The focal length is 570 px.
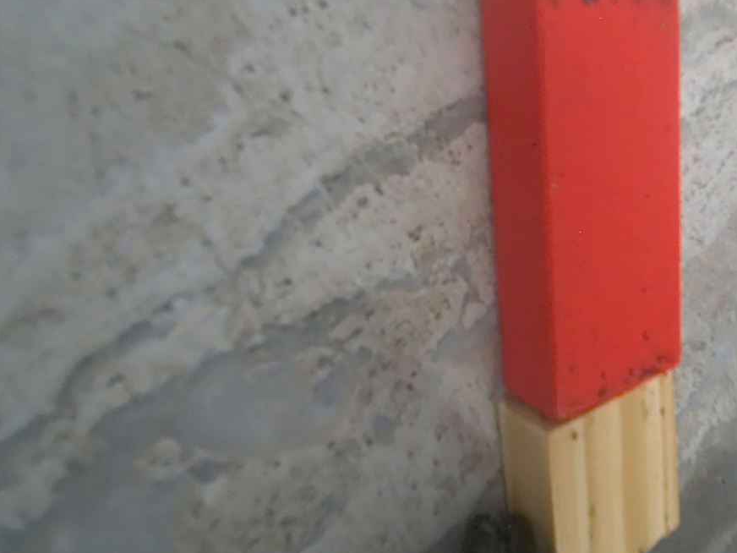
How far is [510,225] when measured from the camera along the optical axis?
0.08 m

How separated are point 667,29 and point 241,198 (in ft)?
0.21

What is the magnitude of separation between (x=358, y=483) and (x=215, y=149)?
0.156ft

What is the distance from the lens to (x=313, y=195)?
7.7cm

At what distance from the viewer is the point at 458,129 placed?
82 millimetres

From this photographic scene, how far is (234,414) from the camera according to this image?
7.9cm

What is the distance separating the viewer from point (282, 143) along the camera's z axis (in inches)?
2.92

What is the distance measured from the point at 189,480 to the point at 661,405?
70 millimetres

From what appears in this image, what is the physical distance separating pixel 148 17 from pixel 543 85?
0.150 feet

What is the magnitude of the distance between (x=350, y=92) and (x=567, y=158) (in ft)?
0.10

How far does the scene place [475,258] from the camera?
0.09m

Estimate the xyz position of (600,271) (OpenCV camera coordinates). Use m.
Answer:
(0.034, 0.000, 0.078)

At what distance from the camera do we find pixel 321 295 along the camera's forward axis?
3.14 inches

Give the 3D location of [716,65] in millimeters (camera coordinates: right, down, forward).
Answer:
(70, -40, 100)

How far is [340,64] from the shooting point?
2.92 inches

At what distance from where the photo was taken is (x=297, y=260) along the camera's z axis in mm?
78

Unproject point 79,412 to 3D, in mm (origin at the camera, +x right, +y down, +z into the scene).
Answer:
(-30, 13, 73)
